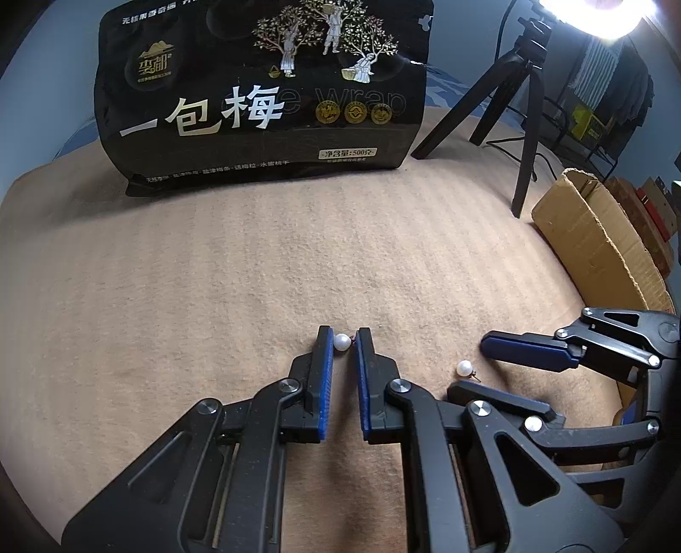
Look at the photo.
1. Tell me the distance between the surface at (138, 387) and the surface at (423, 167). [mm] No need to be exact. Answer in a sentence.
Between the surface at (138, 387) and the surface at (423, 167), the distance is 269 millimeters.
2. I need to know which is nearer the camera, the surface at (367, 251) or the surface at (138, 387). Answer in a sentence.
Of the surface at (138, 387) and the surface at (367, 251), the one nearer the lens is the surface at (138, 387).
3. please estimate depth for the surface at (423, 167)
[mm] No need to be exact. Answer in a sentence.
The distance from the camera to the surface at (423, 167) comes out to 223 millimeters.
